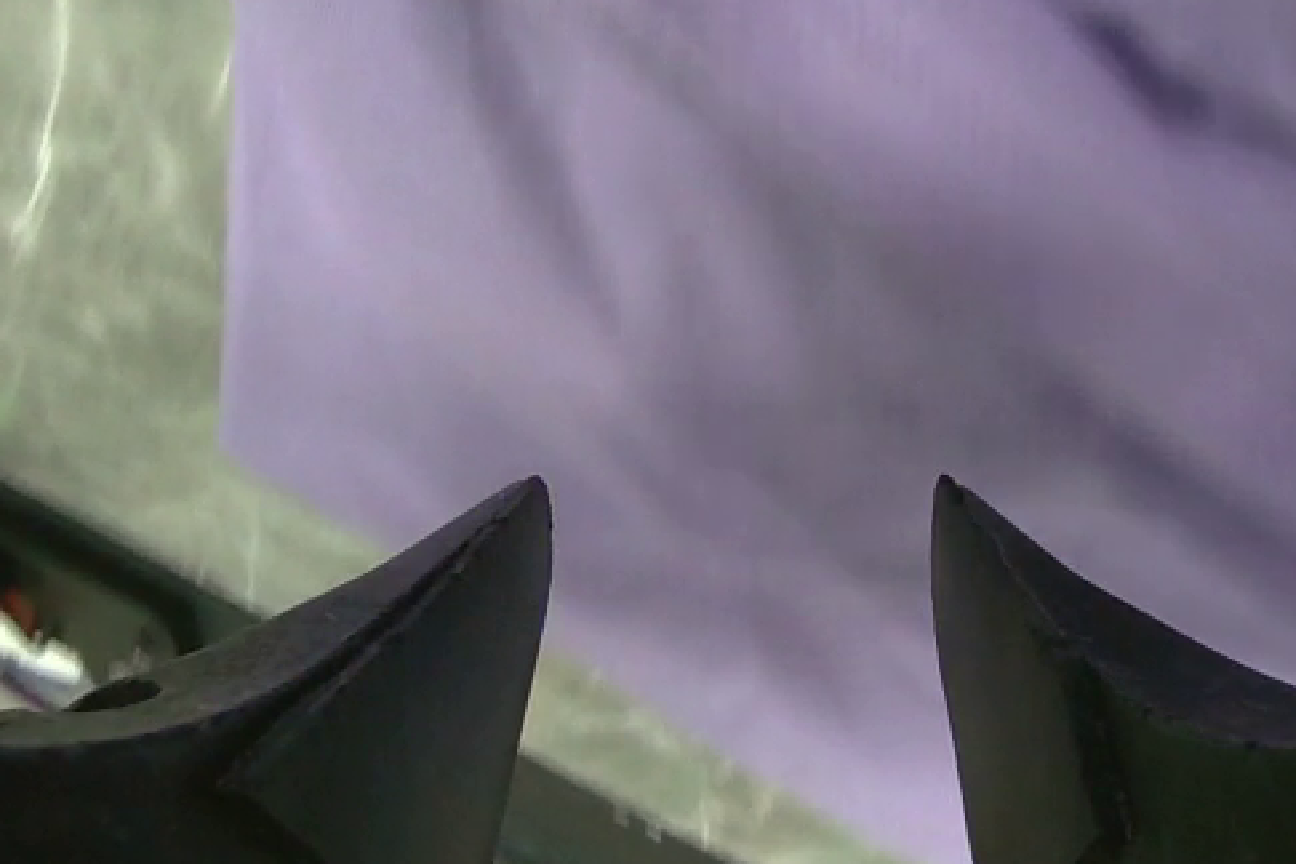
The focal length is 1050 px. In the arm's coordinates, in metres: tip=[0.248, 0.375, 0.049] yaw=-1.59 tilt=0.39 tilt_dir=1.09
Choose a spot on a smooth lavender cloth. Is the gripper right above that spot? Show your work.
Smooth lavender cloth: at (766, 134)
Spot straight below the gripper: (814, 363)
Error right in the picture ~ -0.008 m
Error up in the picture ~ 0.040 m
Picture right, in the arm's axes = (cos(yaw), sin(yaw)) = (cos(-1.59), sin(-1.59)) = (-0.019, -1.000)
Picture up, in the arm's axes = (-sin(yaw), cos(yaw)) = (1.000, -0.019)
Move = error right * picture right + error up * picture up = -0.008 * (-0.019, -1.000) + 0.040 * (1.000, -0.019) = (0.040, 0.007) m
Goal = tip + move = (0.248, 0.375) + (0.040, 0.007) = (0.288, 0.382) m
Distance to move = sqrt(0.040**2 + 0.007**2) = 0.041 m
Lined up (within 0.02 m)? 0.041 >= 0.02, so no
